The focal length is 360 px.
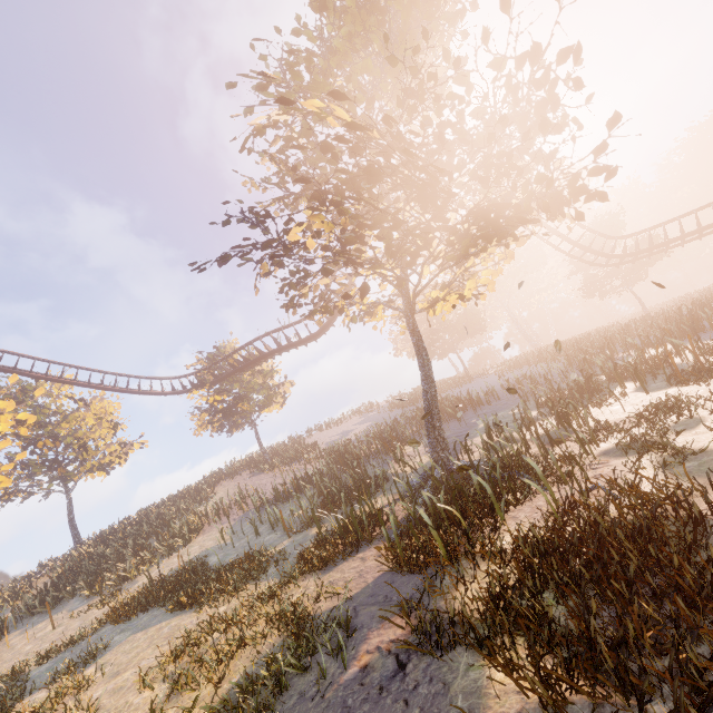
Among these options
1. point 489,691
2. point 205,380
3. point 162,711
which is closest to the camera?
point 489,691

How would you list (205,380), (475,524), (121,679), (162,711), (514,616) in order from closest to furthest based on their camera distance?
(514,616)
(162,711)
(475,524)
(121,679)
(205,380)

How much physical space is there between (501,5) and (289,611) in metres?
13.0

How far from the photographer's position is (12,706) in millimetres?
8195

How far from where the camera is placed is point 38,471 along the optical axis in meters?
25.8

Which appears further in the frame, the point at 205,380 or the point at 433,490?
the point at 205,380

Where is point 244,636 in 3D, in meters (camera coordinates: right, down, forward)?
(-2.05, 5.13, 6.53)

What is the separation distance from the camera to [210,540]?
16.9 meters

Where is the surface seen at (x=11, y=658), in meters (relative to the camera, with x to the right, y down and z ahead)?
(-11.76, 10.31, 12.16)

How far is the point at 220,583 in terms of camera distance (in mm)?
10859

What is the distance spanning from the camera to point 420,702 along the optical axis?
3715 mm

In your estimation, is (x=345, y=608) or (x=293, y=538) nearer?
(x=345, y=608)

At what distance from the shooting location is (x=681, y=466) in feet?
20.7

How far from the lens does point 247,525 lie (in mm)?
16734

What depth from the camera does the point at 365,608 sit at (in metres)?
6.03

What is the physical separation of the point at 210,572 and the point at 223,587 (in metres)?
3.35

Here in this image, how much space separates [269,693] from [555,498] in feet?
18.4

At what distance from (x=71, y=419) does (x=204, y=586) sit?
2297 centimetres

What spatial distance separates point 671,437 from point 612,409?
12.8 feet

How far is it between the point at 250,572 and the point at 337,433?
89.9ft

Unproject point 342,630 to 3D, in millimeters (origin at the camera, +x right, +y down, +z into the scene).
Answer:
(-223, 4372, 5699)

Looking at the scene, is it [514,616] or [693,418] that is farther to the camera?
[693,418]

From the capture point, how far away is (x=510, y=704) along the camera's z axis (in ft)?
10.7
